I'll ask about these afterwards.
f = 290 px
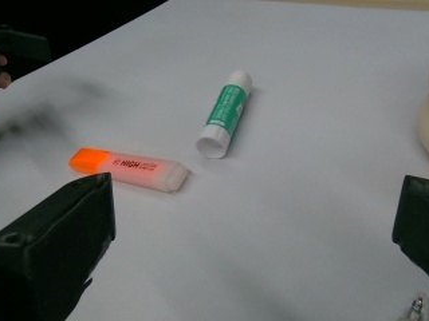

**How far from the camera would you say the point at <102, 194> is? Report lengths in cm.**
Approximately 7.5 cm

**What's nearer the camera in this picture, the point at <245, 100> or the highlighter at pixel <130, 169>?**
The highlighter at pixel <130, 169>

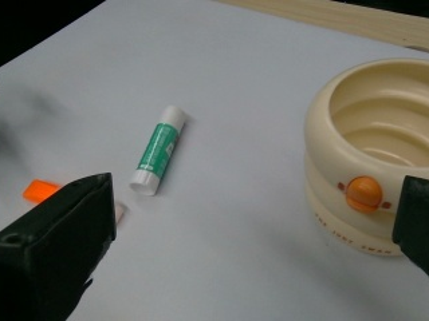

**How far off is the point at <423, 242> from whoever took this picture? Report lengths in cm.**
Approximately 7.4 cm

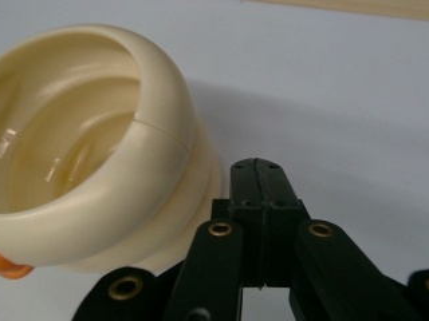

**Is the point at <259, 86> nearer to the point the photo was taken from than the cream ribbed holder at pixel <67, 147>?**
No

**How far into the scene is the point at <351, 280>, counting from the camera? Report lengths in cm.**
Approximately 5.3 cm

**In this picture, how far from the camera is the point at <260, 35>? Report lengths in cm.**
Approximately 22.8 cm

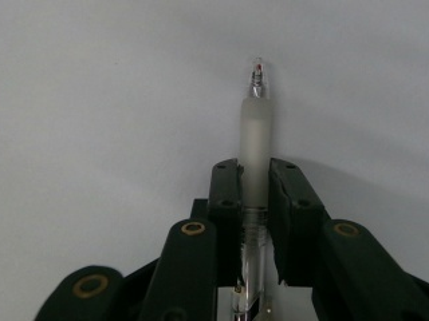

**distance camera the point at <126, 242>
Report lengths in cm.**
Approximately 11.4 cm

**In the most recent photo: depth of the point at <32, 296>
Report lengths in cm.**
Approximately 11.8 cm

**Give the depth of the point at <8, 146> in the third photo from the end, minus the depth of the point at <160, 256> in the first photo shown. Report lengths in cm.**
19.4 cm

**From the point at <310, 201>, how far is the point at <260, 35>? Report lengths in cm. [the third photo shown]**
Approximately 13.8 cm

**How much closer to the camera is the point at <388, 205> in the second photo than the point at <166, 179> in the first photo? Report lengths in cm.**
7.9 cm

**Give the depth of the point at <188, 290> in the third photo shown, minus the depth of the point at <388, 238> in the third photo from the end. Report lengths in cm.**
-11.6 cm

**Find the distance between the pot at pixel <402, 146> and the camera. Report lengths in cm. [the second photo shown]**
Approximately 19.6 cm

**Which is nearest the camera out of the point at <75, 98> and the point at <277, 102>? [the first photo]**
The point at <277, 102>

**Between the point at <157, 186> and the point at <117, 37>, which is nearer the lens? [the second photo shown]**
The point at <157, 186>

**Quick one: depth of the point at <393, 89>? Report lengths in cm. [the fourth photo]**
Approximately 10.6 cm

